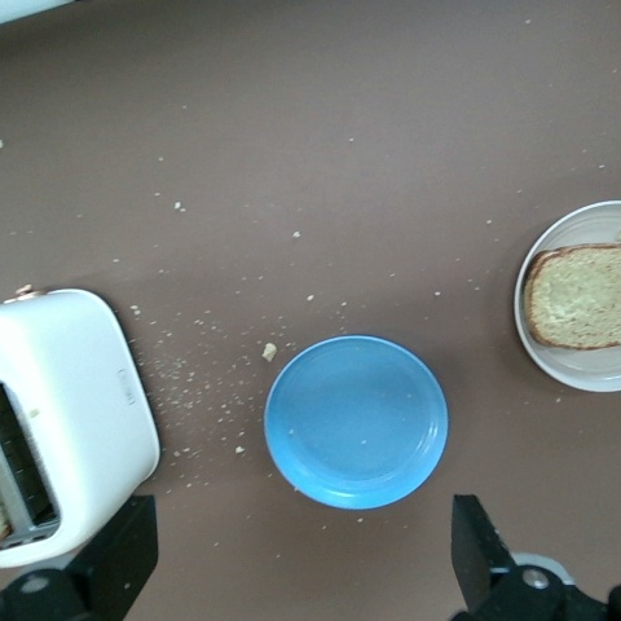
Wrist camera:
[request] How far ahead, along the approach direction, is the slice seen at column 590, row 294 from the gripper fingers in millimetres? No need to be exact.
[reply] 355
[request] how far do I still have to push forward to be even with the blue plate seen at column 355, row 410
I need it in millimetres. No need to be exact.
[reply] 388
[request] To get my fingers lined up with the toaster seen at column 39, row 371, which way and how far do I move sideways in millimetres? No need to be exact. Count left as positive.
[reply] 234
[request] Operator question: how far should I jog the arm left/right and up/down to center on the slice seen at column 590, row 294 in millimetres? No need to be exact. Use signs: + is left and down.
[reply] [-269, -54]
[request] Which way is the blue plate seen at column 355, row 410 from the gripper, left or right?
[reply] right
